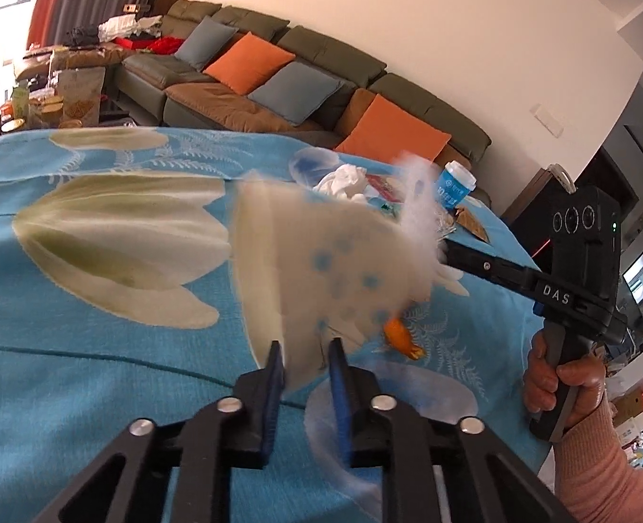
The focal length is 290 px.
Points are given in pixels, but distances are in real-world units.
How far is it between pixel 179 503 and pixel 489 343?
279 millimetres

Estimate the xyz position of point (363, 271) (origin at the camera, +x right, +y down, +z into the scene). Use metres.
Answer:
(0.019, 0.004, 0.129)

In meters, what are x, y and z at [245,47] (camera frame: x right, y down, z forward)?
(-0.425, -1.277, 1.337)

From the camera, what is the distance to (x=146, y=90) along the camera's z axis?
4.074ft

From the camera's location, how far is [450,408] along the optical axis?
16.6cm

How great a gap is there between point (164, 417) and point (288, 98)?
1.505 meters

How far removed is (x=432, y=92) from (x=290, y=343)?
1.729m

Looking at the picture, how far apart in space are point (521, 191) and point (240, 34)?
1.987 metres

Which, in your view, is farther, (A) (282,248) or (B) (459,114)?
(B) (459,114)

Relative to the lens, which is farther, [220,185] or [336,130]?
[336,130]

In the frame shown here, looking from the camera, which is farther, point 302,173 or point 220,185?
point 302,173

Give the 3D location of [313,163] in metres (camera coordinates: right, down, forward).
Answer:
(-0.008, -0.106, 0.302)

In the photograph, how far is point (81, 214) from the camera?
12.5 centimetres

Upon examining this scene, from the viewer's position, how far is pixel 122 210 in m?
0.144

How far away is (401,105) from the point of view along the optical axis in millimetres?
1300

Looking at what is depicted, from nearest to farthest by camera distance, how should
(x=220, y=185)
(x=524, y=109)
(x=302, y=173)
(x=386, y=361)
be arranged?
(x=386, y=361), (x=220, y=185), (x=302, y=173), (x=524, y=109)

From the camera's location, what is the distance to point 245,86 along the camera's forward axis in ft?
4.497

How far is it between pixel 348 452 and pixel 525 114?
1848mm

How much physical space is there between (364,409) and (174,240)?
13.2 centimetres

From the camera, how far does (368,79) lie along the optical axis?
1335 mm

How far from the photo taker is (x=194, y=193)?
185mm

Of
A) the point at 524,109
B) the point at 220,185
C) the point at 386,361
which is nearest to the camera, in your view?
the point at 386,361

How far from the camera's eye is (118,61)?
48.68 inches
